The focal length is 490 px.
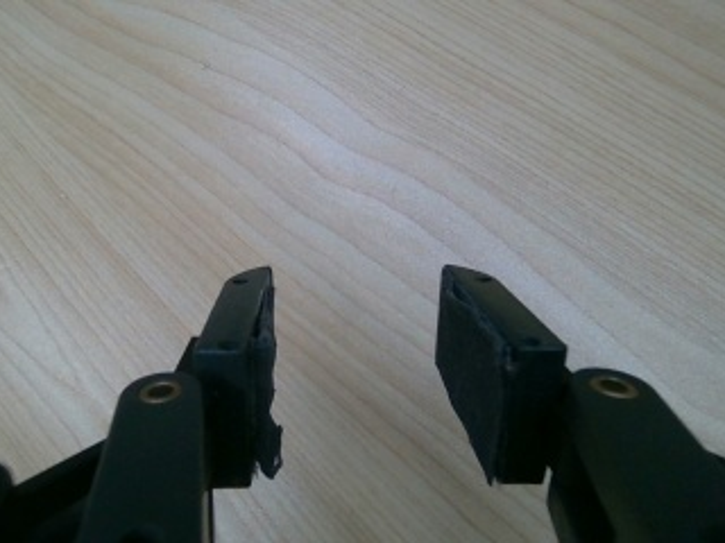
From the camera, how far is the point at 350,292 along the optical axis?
0.159 metres

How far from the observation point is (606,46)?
0.191m

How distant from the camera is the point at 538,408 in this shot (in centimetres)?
7.3

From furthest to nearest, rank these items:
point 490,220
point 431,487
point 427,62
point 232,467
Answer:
1. point 427,62
2. point 490,220
3. point 431,487
4. point 232,467

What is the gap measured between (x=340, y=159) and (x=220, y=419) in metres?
0.121

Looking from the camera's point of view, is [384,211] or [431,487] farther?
[384,211]

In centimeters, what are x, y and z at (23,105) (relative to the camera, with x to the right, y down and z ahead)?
(-13.5, -6.6, 18.3)

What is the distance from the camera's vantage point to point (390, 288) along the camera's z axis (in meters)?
0.160

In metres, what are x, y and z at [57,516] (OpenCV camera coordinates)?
(-0.037, 0.030, 0.057)

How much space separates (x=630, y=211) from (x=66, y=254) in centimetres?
19.1

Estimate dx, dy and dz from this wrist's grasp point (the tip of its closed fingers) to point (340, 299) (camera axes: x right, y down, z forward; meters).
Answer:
(-0.005, 0.003, 0.046)

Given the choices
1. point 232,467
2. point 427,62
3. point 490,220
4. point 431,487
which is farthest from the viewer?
point 427,62

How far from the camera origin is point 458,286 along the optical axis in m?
0.093

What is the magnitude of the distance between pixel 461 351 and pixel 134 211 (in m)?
0.130

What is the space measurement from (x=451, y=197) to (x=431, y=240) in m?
0.017

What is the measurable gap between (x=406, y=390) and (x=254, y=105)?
0.384ft

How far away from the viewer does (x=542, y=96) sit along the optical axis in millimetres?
184

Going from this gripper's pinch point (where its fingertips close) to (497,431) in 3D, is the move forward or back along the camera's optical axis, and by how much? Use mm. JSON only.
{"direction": "back", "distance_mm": 38}

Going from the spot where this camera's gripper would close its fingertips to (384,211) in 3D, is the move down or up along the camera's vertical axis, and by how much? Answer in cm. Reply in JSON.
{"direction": "up", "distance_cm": 2.7}

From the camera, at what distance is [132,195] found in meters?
0.170

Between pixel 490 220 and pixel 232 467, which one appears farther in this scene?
pixel 490 220

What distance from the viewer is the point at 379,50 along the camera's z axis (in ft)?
0.627

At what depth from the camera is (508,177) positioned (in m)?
0.173

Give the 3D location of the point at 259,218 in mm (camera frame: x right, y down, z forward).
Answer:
(-36, -18, 167)

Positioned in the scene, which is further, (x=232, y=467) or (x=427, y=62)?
(x=427, y=62)

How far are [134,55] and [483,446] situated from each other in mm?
195

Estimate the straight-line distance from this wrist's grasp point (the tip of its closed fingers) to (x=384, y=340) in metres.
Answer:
0.045
